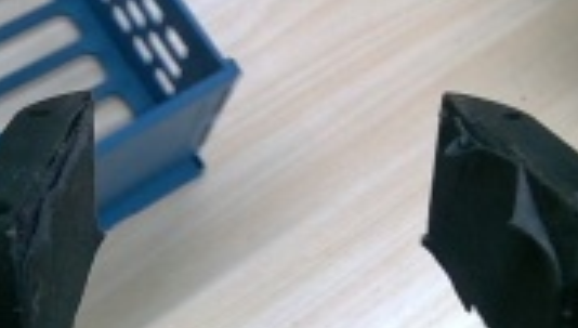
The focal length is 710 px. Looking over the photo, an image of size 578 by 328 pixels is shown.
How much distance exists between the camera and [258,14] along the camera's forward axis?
349 mm

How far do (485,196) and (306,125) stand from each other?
24.4 centimetres

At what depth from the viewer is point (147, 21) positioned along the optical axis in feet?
0.912

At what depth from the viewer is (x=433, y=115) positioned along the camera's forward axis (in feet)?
1.165

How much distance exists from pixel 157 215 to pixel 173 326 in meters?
0.047

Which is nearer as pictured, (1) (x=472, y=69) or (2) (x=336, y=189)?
(2) (x=336, y=189)

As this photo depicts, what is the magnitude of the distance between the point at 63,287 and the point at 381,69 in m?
0.288

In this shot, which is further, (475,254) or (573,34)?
(573,34)

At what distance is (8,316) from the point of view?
7.2 centimetres

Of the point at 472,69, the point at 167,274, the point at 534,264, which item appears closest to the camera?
the point at 534,264

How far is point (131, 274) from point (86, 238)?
20.3 centimetres

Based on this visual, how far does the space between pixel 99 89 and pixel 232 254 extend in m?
0.095

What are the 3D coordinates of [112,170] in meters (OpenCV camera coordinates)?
(-0.063, 0.002, 0.246)

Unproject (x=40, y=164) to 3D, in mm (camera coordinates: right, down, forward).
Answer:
(-29, 0, 80)

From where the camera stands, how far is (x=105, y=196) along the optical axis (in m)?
0.276

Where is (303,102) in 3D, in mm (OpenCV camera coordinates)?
(6, -30, 340)

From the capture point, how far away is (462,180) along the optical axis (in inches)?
3.92

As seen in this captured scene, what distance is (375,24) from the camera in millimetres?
366

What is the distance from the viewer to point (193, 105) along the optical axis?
24.0 cm

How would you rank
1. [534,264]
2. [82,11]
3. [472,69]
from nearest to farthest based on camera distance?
[534,264]
[82,11]
[472,69]

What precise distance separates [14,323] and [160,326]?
22.4 cm

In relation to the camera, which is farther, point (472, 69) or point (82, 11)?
point (472, 69)

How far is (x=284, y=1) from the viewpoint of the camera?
35.6 cm
